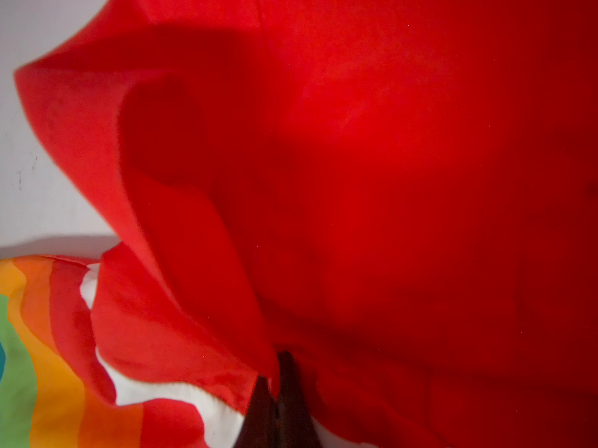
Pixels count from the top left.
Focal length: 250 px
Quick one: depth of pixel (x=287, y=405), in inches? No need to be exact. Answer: 3 in.
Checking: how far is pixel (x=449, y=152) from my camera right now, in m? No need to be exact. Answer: 0.08 m.
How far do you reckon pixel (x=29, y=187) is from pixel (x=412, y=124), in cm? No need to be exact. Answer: 28 cm.
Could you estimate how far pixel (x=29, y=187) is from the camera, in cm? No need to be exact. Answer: 19 cm.
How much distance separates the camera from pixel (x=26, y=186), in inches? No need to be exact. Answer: 8 in.
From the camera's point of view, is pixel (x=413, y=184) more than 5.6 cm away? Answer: Yes.
